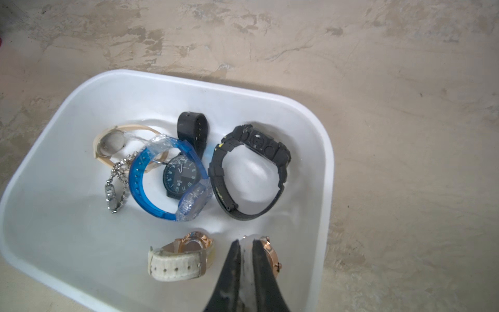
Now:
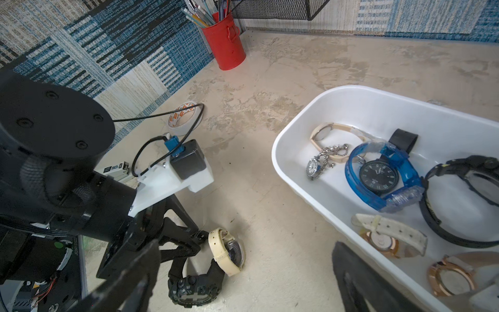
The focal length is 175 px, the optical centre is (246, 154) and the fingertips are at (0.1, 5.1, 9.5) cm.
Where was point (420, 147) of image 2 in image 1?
[213, 123]
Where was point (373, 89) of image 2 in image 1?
[135, 72]
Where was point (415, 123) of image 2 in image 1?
[193, 103]
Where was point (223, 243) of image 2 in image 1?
out of view
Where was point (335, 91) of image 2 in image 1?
[90, 85]
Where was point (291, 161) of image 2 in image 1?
[86, 196]
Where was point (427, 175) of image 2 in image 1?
[213, 159]
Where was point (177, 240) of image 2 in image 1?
out of view
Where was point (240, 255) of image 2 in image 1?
out of view
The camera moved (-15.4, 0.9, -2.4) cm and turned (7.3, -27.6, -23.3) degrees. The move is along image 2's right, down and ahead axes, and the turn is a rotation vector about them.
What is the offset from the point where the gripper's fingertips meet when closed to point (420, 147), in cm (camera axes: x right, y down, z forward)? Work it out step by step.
In image 1: (213, 123)
Lens distortion: small
Corrected for the turn = (213, 123) rotated by (-7.3, 27.6, 23.3) degrees = (308, 151)
Shift in x = 308 − 420 = -112 px
Pixels from centre = 308 − 246 = 62 px
Depth = (focal length × move right − pixels from centre × move ahead) ÷ shift = (175 × (-15.4) − 62 × (-2.4)) ÷ (-112) = (-2695 − (-148.8)) ÷ (-112) = -2546.2 ÷ (-112) = 22.7 cm
Right of the camera = (x − centre x) × depth ÷ focal length = (420 − 246) × 22.7 ÷ 175 = 22.6 cm
Down from the camera = (y − centre y) × depth ÷ focal length = (147 − 154) × 22.7 ÷ 175 = -0.9 cm
Offset = (right, down, depth) − fingertips = (22.6, -0.9, 22.7) − (0.1, 5.1, 9.5) = (22.5, -6.0, 13.2) cm
Between the fingers? no
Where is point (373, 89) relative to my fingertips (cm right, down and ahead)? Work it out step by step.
In image 1: (135, 72)
Lens distortion: small
Corrected for the turn = (135, 72) rotated by (-7.3, 27.6, 23.3) degrees = (261, 90)
Shift in x = 261 − 373 = -112 px
Pixels from centre = 261 − 246 = 15 px
Depth = (focal length × move right − pixels from centre × move ahead) ÷ shift = (175 × (-15.4) − 15 × (-2.4)) ÷ (-112) = (-2695 − (-36)) ÷ (-112) = -2659 ÷ (-112) = 23.7 cm
Right of the camera ≈ 17.1 cm
Down from the camera ≈ -8.3 cm
Offset = (right, down, depth) − fingertips = (17.1, -8.3, 23.7) − (0.1, 5.1, 9.5) = (17.0, -13.4, 14.2) cm
Between the fingers? no
